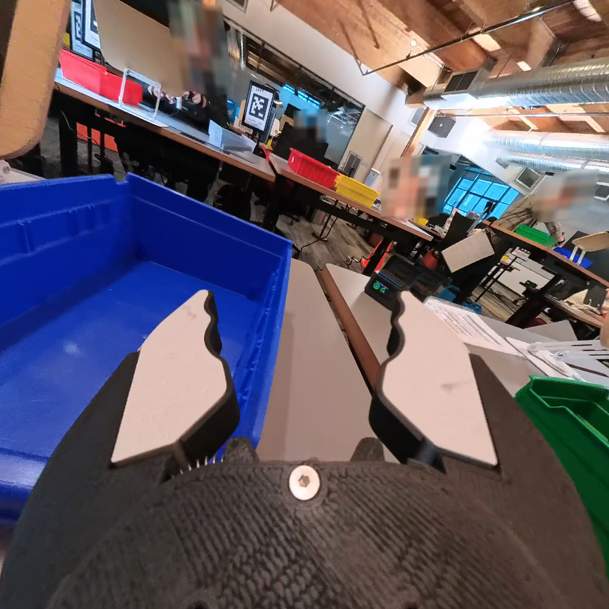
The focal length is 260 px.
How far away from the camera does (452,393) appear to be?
72 millimetres

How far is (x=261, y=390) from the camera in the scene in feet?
0.433

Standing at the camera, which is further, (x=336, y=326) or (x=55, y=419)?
(x=336, y=326)

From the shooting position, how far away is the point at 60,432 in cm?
16.4

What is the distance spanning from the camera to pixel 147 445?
0.060 metres

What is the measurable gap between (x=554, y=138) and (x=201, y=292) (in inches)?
291.26

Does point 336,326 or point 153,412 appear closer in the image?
point 153,412

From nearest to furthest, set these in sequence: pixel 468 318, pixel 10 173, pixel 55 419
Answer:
pixel 55 419 < pixel 10 173 < pixel 468 318

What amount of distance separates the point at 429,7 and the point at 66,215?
20.293ft

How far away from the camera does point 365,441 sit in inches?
2.39

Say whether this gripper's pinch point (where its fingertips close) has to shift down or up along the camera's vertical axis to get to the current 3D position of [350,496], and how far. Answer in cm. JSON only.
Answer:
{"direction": "down", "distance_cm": 4.4}

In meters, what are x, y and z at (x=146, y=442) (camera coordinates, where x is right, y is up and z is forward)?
(-0.037, -0.033, 0.060)

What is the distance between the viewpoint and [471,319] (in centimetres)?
72.6

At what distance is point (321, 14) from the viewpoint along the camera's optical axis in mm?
4963

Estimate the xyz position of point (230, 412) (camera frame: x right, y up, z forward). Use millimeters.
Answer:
(-21, -31, 73)

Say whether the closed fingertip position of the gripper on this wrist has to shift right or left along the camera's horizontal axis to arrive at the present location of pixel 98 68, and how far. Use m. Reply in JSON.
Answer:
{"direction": "left", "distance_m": 0.956}

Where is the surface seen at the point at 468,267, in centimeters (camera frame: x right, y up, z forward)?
(190.5, 42.7, 297.7)

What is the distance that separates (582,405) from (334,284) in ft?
1.326

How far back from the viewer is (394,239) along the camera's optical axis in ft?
6.291

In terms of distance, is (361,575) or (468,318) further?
(468,318)

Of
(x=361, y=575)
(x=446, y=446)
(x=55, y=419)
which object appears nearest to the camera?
(x=361, y=575)

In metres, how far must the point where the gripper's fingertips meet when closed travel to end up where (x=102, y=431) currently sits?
0.104

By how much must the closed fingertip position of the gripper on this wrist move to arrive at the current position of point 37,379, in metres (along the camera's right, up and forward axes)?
(-0.191, -0.061, 0.038)

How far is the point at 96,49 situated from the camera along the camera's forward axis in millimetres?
1671

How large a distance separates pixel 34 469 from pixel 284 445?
0.513 feet
